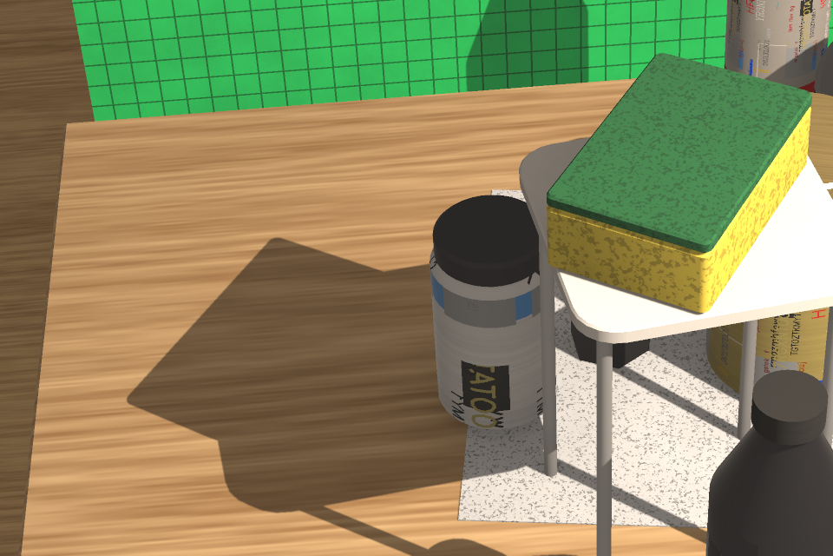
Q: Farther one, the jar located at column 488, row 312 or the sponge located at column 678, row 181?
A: The jar is farther.
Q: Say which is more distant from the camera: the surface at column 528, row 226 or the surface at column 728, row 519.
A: The farther one is the surface at column 528, row 226.
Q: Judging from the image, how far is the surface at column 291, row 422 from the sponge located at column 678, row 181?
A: It's about 0.324 metres.
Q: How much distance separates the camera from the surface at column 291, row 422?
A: Around 1.145 metres.
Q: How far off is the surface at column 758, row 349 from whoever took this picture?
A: Looks like 1.106 metres.
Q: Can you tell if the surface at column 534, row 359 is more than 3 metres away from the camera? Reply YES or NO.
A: NO
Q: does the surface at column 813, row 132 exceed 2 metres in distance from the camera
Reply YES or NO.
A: NO
